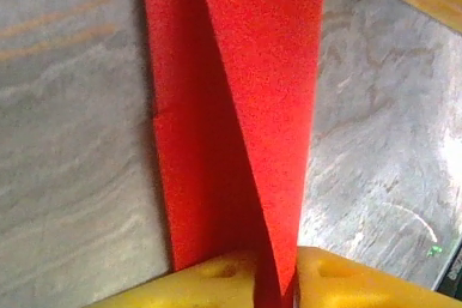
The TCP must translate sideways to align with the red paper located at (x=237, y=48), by 0.6 cm to the left.
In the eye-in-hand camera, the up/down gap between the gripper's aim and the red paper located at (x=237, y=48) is 4.7 cm up.
